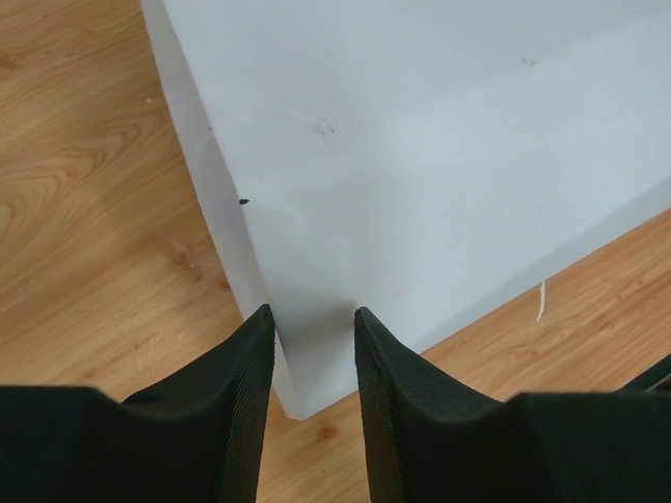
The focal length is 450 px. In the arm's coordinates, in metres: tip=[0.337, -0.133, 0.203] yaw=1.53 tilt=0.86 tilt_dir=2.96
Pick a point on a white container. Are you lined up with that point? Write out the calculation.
White container: pixel (447, 138)
Going straight down, the gripper lands at: (313, 312)
Error right in the picture ≈ 0.041 m
Error up in the picture ≈ 0.056 m
Picture right, in the arm's axes = (cos(yaw), sin(yaw)) = (cos(1.53), sin(1.53)) = (0.041, 0.999)
Picture up, in the arm's axes = (-sin(yaw), cos(yaw)) = (-0.999, 0.041)
Move = error right × picture right + error up × picture up = 0.041 × (0.041, 0.999) + 0.056 × (-0.999, 0.041) = (-0.054, 0.043) m
New position = tip + move = (0.337, -0.133) + (-0.054, 0.043) = (0.283, -0.090) m
Length of the move = √((-0.054)² + 0.043²) = 0.069 m
Lined up (within 0.02 m)? 0.069 ≥ 0.02, so no
